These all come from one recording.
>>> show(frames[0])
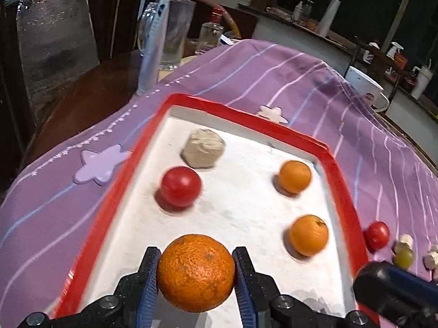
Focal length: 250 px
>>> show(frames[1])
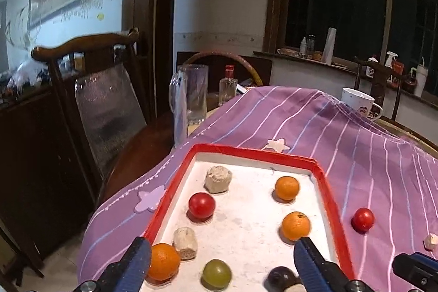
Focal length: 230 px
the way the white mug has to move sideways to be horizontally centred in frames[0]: left.
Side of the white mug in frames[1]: right.
